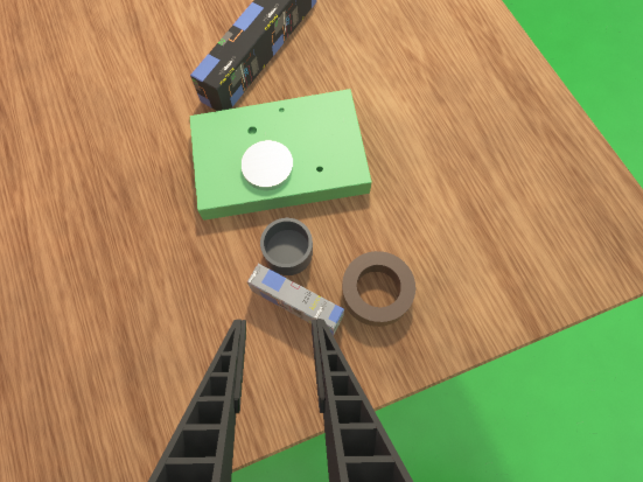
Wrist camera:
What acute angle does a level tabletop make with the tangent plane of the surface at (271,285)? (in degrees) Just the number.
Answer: 1
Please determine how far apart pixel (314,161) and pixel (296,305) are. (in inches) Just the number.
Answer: 5
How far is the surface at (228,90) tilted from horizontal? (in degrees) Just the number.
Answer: 90
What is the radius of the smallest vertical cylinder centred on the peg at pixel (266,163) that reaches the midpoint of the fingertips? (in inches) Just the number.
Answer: 6
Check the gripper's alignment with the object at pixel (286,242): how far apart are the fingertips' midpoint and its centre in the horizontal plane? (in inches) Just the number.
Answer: 4
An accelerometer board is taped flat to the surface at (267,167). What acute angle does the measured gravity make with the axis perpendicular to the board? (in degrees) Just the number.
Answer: 0
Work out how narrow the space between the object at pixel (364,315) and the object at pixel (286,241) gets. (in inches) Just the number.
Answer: 1
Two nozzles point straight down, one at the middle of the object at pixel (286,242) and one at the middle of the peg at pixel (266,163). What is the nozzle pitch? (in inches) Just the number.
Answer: 3
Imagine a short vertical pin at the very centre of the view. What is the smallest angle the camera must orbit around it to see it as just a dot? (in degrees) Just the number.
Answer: 19
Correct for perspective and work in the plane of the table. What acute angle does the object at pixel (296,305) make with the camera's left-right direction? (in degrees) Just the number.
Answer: 28
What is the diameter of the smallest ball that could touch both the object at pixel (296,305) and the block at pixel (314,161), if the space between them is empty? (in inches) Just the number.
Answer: 2
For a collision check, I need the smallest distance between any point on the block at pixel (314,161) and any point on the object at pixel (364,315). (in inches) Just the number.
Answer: 2
